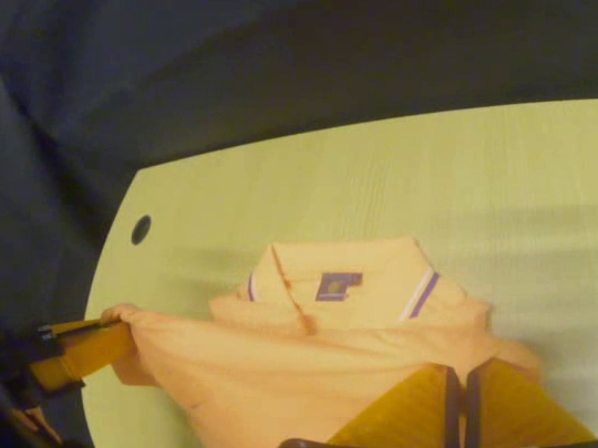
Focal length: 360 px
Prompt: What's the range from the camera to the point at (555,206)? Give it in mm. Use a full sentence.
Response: Along the camera's viewing axis, the point at (555,206) is 239 mm out.

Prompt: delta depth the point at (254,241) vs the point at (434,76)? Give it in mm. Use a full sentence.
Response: From the camera, the point at (254,241) is more distant than the point at (434,76) by 88 mm.

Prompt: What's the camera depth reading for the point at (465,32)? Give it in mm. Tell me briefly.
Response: The point at (465,32) sits 268 mm from the camera.

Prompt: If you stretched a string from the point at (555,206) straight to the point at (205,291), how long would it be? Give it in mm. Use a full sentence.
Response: The distance from the point at (555,206) to the point at (205,291) is 393 mm.

